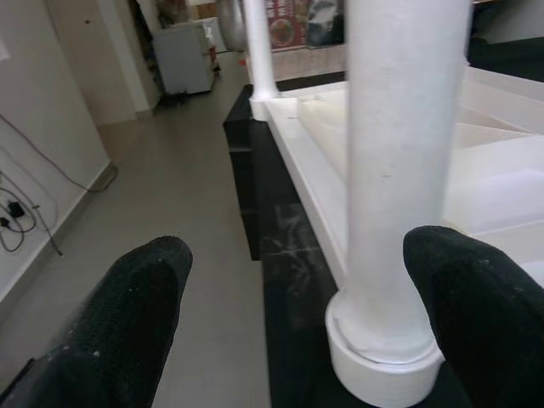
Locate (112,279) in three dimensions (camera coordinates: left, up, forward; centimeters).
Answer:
(3.5, -1.6, 7.4)

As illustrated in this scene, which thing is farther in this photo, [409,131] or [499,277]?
[409,131]

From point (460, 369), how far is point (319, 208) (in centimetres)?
20.8

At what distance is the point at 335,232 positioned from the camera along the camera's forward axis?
25.4 centimetres

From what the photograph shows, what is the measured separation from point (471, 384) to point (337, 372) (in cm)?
11.9

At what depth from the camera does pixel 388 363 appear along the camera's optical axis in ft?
0.527

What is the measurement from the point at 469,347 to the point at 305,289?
17.9 cm

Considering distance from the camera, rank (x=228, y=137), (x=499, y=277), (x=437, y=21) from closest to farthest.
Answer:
(x=499, y=277) → (x=437, y=21) → (x=228, y=137)

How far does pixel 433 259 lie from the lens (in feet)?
0.280

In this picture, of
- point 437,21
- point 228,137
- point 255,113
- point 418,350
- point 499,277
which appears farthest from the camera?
point 228,137

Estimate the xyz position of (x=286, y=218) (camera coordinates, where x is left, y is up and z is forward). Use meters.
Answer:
(-0.006, -0.014, 0.328)

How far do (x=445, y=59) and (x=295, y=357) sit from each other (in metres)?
0.170

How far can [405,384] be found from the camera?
0.161 m

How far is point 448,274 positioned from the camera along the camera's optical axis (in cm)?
7.9

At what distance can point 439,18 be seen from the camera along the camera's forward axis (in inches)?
4.25

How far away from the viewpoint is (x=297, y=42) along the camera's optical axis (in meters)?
1.257

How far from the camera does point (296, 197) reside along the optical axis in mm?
358

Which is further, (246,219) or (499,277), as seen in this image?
(246,219)

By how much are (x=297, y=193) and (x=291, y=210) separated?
0.105 feet

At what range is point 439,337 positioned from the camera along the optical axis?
0.085m

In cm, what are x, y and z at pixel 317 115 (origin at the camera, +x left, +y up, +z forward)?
(-5.1, 12.1, 48.1)

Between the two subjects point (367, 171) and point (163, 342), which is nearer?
point (163, 342)

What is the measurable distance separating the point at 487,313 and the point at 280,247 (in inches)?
8.97
